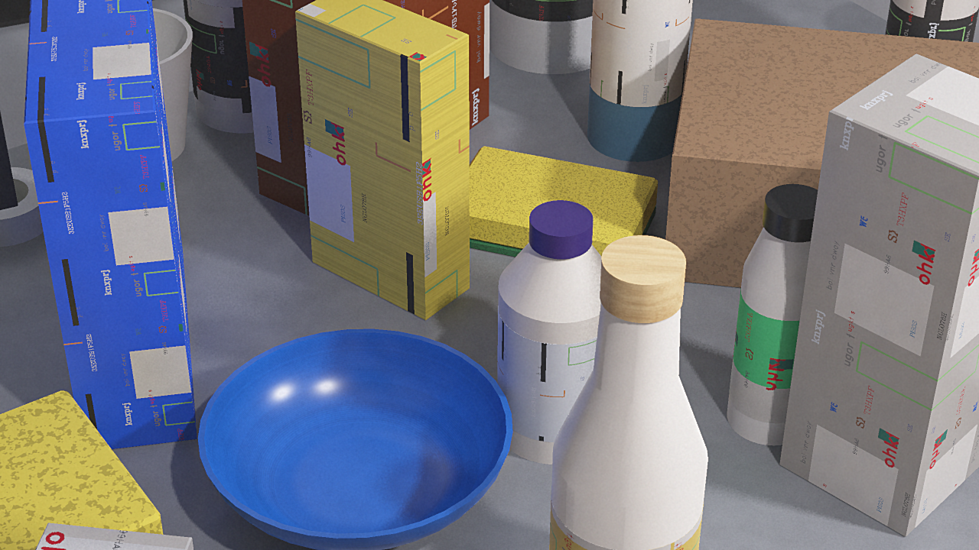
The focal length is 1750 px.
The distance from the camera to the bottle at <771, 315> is 84.1 cm.
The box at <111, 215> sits 80.1 cm from the camera.
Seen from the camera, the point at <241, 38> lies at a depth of 108.4 cm.
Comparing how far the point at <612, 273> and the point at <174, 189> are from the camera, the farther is the point at <174, 189>.
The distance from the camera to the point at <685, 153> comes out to 94.9 cm.
